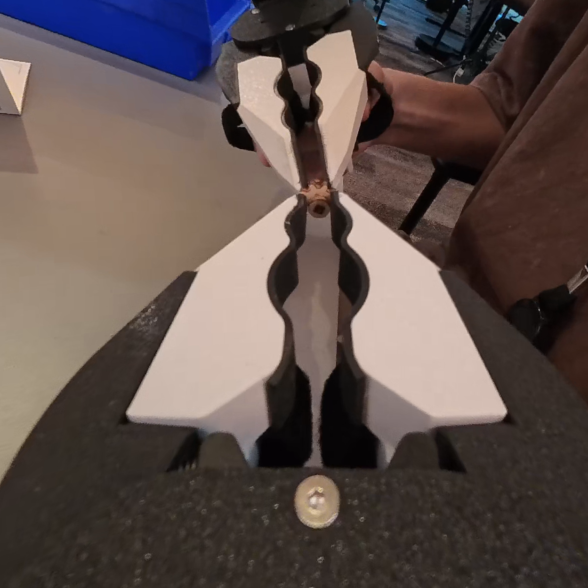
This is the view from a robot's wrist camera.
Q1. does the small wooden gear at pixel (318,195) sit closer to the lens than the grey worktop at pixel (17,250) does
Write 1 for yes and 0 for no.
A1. 1

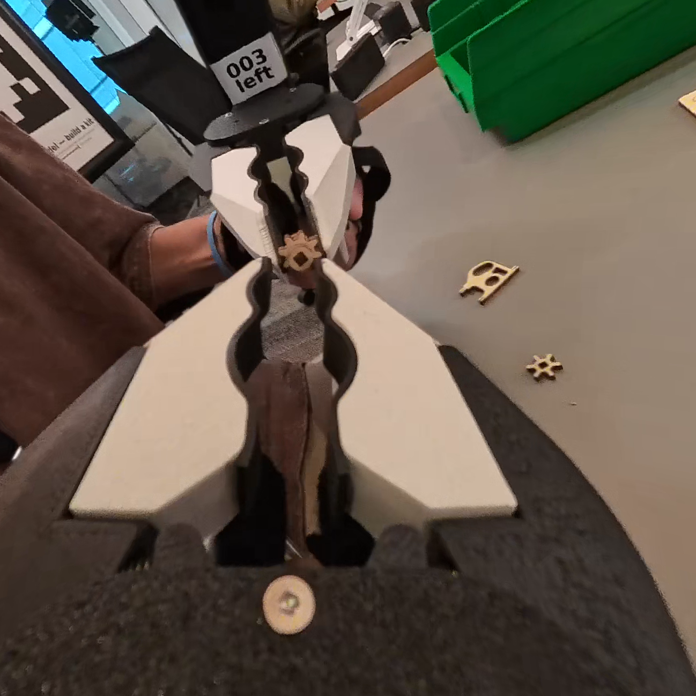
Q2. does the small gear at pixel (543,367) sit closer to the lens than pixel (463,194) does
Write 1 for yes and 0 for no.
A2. 1

